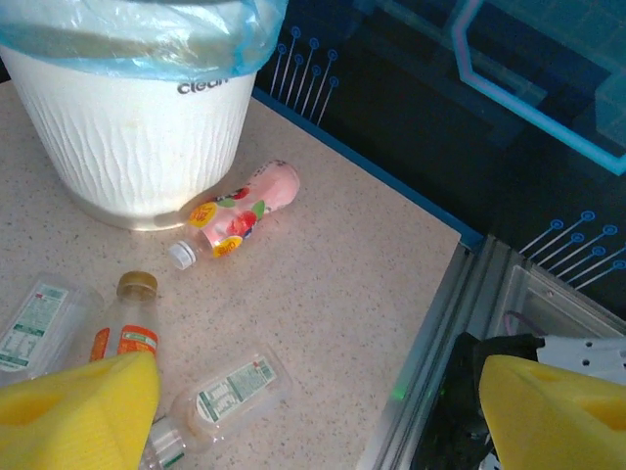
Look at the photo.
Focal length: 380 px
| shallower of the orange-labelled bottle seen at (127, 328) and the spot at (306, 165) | The orange-labelled bottle seen at (127, 328). |
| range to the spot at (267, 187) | 50.6 centimeters. |
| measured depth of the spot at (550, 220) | 59.9 centimeters. |
